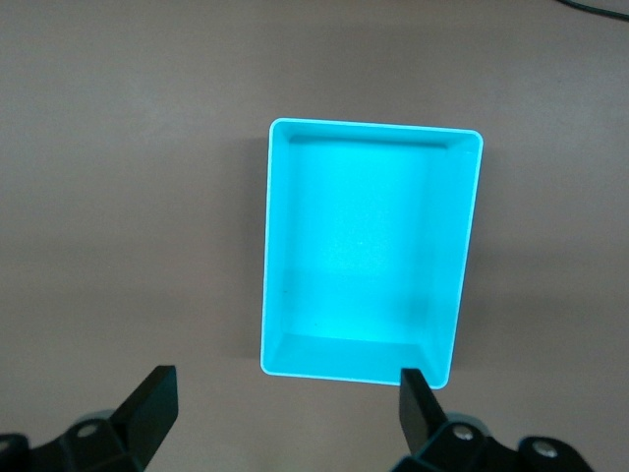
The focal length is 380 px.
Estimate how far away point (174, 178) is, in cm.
55.3
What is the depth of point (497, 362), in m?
0.576
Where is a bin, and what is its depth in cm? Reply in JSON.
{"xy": [369, 256], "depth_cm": 55.4}
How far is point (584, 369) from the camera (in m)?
0.570
